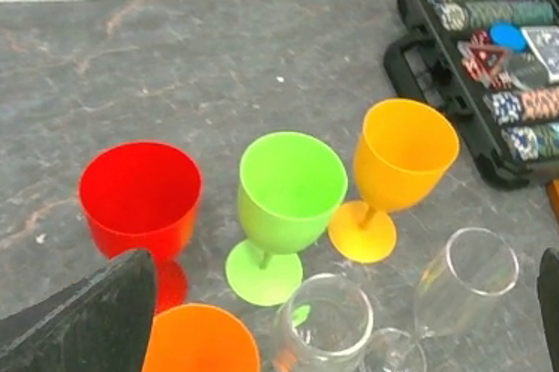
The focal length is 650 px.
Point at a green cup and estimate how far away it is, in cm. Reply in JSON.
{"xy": [294, 180], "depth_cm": 56.4}
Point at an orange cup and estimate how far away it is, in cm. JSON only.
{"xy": [201, 371], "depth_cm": 42.5}
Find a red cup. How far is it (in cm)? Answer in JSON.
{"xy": [140, 180], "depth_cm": 51.0}
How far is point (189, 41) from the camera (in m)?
0.777
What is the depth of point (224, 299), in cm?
60.7
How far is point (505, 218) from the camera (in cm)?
74.8
